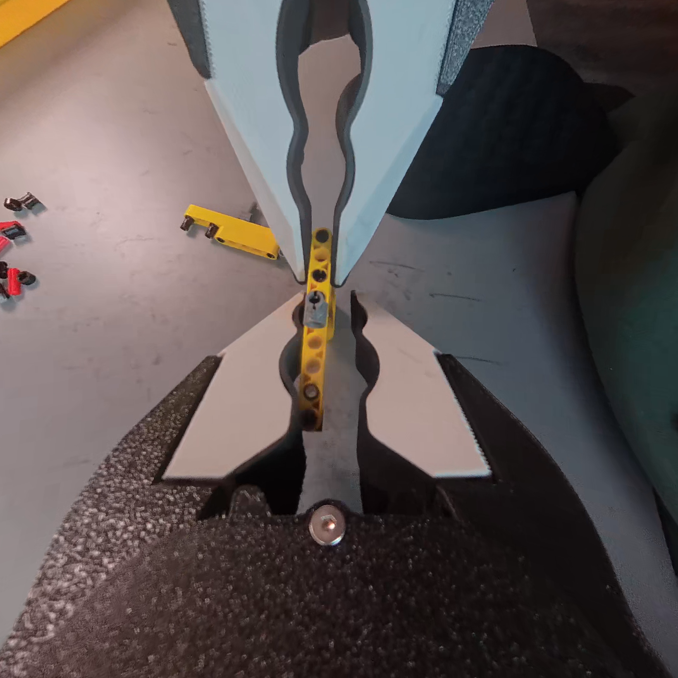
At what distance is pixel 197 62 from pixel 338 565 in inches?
4.61

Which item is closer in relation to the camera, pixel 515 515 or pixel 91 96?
pixel 515 515

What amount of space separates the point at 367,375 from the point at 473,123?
0.195m

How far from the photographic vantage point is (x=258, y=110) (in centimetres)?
8.4

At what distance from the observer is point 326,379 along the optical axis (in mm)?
170

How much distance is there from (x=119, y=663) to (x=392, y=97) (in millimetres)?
120

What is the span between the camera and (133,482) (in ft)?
0.205

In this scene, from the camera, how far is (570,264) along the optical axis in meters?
0.197

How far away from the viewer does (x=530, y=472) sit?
0.066m

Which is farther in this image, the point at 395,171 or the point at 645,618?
the point at 645,618

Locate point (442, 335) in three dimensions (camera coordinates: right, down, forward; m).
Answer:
(0.060, -0.002, 0.180)

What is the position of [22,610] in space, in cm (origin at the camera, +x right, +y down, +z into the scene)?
(-13.0, 11.1, 13.2)

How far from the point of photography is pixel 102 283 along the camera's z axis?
0.179 m

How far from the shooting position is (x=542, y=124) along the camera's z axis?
20.2 cm

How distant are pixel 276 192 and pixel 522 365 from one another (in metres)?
0.159

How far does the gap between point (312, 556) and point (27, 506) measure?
0.577 ft

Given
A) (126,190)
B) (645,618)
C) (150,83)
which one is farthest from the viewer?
(150,83)

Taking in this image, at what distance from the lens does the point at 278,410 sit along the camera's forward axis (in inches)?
3.07

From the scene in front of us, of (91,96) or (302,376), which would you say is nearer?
(302,376)

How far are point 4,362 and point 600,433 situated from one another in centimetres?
31.7

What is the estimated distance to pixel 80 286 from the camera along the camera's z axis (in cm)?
17.8

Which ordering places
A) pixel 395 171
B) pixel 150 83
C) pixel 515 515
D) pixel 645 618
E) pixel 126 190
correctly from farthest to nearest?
pixel 150 83 → pixel 126 190 → pixel 645 618 → pixel 395 171 → pixel 515 515

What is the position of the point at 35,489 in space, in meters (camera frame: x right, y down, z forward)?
(-0.143, 0.071, 0.149)
